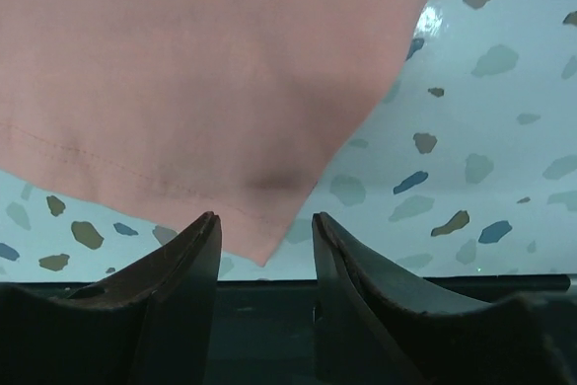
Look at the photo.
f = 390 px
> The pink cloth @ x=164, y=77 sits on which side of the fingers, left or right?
left
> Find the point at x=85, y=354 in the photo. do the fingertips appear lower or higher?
higher
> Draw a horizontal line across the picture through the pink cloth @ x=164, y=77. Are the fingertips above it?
no
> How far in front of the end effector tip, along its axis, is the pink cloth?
0.039 m
